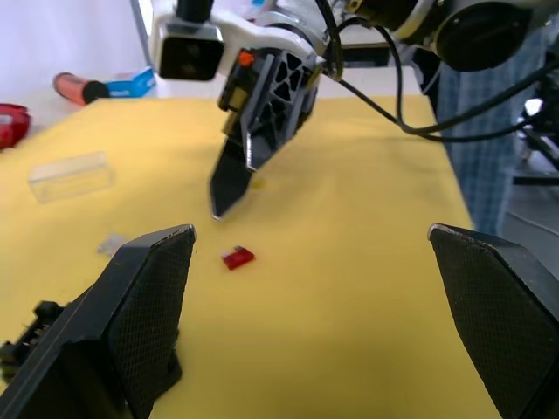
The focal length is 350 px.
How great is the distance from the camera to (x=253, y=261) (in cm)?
22.4

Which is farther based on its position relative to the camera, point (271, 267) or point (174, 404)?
point (271, 267)

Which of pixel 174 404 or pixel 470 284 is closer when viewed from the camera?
pixel 470 284

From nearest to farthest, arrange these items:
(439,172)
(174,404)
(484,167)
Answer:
(174,404) → (439,172) → (484,167)

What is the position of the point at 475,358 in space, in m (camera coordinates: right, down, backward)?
(0.045, 0.035, -0.078)

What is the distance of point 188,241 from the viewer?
0.320 feet

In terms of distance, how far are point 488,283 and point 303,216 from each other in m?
0.189

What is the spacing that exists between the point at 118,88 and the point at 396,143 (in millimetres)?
504

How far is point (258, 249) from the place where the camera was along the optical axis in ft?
0.768

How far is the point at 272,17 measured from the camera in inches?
9.50

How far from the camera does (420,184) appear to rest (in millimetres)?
286

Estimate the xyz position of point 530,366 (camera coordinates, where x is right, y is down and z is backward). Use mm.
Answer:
(46, 29, -62)

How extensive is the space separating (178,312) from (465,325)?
7.2cm

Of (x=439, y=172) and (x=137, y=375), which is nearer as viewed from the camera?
(x=137, y=375)

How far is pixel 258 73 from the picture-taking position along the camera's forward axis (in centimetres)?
22.0

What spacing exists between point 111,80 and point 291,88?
51.7cm

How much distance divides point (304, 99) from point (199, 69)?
7.6 centimetres

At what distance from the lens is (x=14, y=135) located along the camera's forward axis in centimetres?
44.0

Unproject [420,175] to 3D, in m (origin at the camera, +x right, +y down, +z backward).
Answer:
(0.122, -0.027, -0.297)

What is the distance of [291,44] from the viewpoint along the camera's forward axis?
9.06 inches

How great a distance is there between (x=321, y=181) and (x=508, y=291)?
0.240 meters

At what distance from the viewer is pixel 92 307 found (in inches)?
2.38

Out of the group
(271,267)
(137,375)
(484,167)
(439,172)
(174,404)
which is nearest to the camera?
(137,375)
